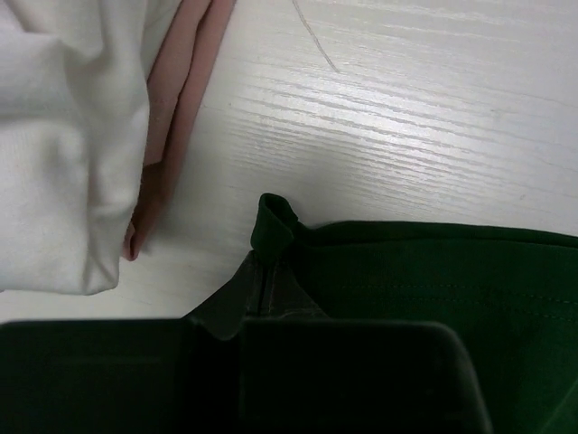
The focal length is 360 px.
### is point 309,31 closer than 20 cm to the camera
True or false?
true

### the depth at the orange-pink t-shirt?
14 cm

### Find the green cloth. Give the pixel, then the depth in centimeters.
406,271, 15 cm

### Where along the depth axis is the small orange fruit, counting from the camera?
not in the image

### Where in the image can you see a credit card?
no credit card in this image

